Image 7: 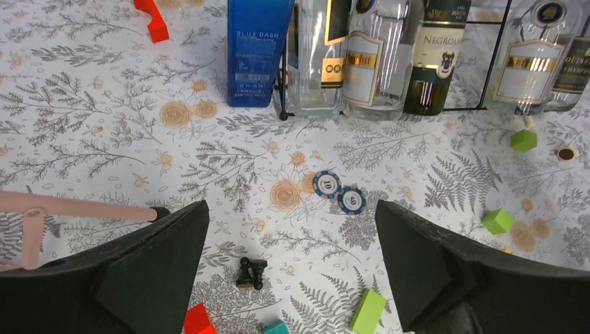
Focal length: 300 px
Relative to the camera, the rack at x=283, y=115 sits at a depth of 17 inches.
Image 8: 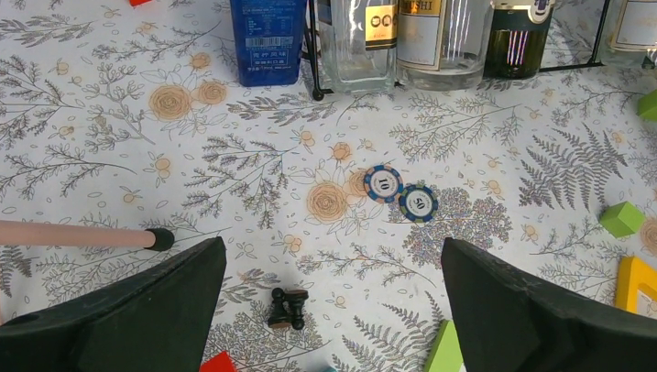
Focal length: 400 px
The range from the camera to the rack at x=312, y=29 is 14 inches.
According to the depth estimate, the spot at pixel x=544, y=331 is 3 inches from the camera.
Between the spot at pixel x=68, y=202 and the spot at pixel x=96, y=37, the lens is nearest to the spot at pixel x=68, y=202.
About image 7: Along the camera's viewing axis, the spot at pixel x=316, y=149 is 17 inches out.
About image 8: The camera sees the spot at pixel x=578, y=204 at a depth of 16 inches.
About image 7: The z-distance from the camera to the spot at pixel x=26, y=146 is 14 inches.
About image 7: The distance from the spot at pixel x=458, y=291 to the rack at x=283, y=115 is 14 inches.
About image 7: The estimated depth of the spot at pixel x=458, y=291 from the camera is 3 inches.
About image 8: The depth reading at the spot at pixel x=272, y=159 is 15 inches.
